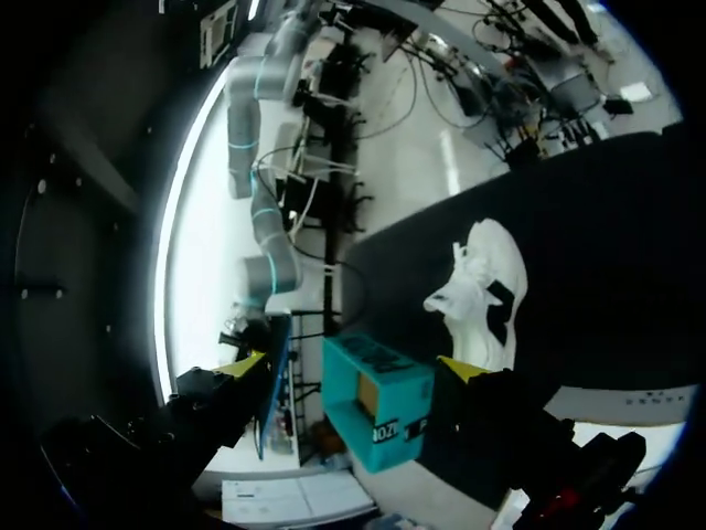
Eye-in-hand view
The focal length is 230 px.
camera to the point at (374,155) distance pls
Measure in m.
2.47 meters.

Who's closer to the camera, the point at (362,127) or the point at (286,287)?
The point at (286,287).

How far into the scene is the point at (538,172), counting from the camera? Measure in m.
0.28 meters.

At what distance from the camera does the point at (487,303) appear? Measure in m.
0.31 meters.

